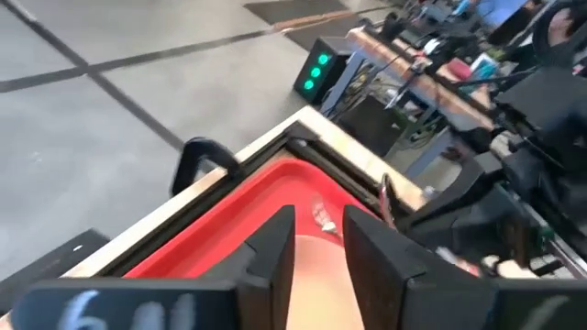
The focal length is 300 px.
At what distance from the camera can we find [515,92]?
0.188 m

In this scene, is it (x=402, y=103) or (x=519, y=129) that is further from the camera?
(x=402, y=103)

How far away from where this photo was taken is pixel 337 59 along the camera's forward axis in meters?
2.133

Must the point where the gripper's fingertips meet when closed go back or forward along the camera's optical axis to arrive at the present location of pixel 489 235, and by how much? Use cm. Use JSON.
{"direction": "forward", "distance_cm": 9.8}

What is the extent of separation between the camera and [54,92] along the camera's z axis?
58.66 inches

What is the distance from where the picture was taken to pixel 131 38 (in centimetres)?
206.0

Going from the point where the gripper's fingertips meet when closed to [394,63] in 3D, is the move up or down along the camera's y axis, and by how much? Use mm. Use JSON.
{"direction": "up", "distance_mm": 476}

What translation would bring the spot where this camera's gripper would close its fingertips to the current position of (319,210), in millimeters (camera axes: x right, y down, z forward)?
(29, 50, 373)

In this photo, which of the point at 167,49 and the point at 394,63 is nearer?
the point at 394,63

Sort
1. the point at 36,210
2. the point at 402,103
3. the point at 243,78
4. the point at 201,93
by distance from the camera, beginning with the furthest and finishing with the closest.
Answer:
the point at 402,103 > the point at 243,78 > the point at 201,93 > the point at 36,210

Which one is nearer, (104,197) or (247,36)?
(104,197)

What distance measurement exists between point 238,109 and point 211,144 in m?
1.661

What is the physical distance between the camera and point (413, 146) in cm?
256.0

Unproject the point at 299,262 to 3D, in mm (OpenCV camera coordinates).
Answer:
(5, 127, 398)

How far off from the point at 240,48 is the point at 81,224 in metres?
1.984

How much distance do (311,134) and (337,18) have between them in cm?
441.2

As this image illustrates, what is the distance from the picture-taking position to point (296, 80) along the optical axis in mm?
2412

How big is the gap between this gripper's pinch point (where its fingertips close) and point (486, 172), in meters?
0.161

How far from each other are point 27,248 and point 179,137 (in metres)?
0.812

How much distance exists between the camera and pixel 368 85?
2388 mm

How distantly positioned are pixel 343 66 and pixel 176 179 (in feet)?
6.620

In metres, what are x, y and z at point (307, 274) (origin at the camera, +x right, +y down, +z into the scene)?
(0.016, 0.141, 0.392)

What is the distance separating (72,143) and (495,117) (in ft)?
6.301

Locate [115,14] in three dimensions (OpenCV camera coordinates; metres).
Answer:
(-1.339, -1.139, 2.180)

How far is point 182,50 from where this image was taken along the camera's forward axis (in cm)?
222.5

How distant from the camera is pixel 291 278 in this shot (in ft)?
0.290

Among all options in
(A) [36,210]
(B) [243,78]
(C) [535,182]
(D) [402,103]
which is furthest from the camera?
(D) [402,103]
